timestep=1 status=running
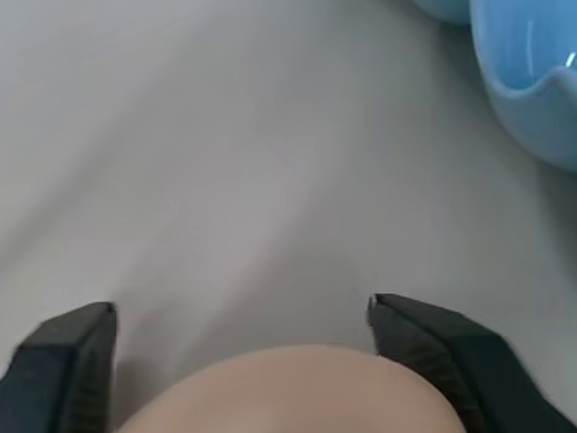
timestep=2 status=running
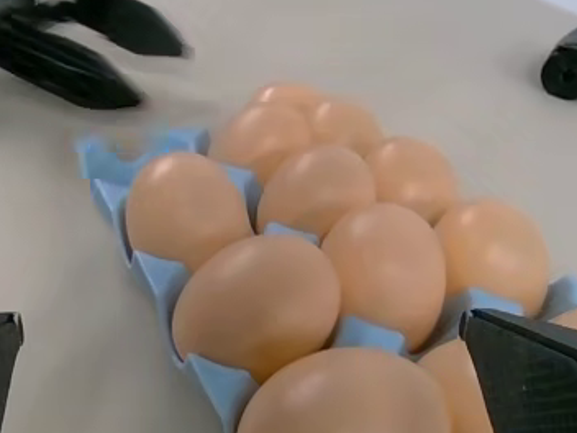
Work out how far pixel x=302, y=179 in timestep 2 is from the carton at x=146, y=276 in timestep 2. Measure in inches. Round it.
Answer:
Looks like 3 inches.
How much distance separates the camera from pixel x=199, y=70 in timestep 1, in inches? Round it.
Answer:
The camera is 6 inches from pixel x=199, y=70 in timestep 1.
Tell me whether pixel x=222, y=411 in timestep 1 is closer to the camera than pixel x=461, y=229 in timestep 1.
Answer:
Yes.
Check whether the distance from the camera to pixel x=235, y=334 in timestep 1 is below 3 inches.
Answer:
No.
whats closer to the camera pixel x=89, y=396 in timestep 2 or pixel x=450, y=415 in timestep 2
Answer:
Pixel x=450, y=415 in timestep 2 is in front.
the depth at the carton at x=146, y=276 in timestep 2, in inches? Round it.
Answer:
Somewhere near 8 inches.
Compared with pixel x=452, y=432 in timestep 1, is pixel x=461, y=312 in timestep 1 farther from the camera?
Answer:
Yes.
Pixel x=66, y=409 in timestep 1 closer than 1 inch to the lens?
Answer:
No.
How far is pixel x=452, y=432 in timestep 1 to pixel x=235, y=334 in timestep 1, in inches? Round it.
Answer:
It's about 2 inches.
